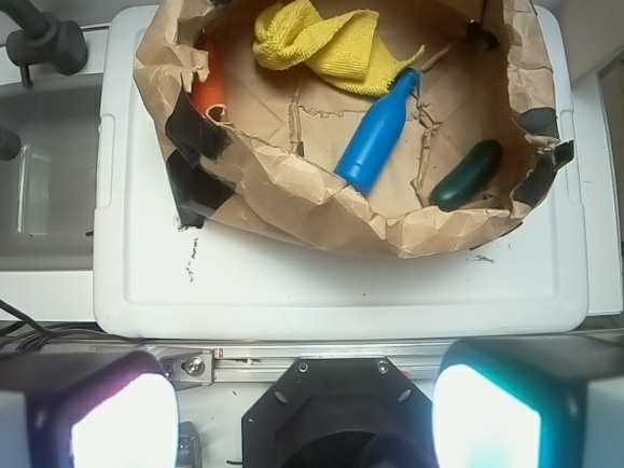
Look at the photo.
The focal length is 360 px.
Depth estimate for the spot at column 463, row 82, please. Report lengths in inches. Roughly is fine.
12 in
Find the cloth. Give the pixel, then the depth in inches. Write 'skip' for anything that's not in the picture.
column 321, row 42, 11 in
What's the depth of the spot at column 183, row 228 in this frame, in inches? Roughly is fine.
11 in
